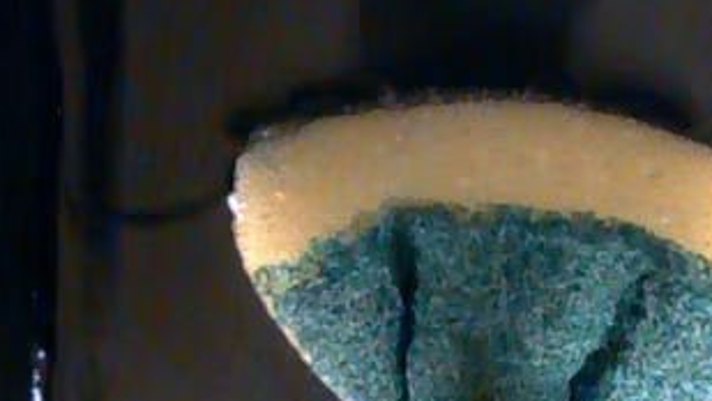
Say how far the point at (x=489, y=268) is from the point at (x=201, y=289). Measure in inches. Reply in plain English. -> The point at (x=201, y=289) lies at a distance from the point at (x=489, y=268) of about 1.4 inches.
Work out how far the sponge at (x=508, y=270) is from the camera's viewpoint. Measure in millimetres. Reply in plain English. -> In camera coordinates, the sponge at (x=508, y=270) has a depth of 87 millimetres.
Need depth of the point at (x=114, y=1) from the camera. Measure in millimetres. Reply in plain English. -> The point at (x=114, y=1) has a depth from the camera of 87 millimetres.
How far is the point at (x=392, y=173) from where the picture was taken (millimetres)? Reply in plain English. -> The estimated depth of the point at (x=392, y=173) from the camera is 89 millimetres.
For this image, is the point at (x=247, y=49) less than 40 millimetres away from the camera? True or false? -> false
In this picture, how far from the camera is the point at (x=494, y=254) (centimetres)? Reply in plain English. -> The point at (x=494, y=254) appears at a camera distance of 8.7 centimetres.
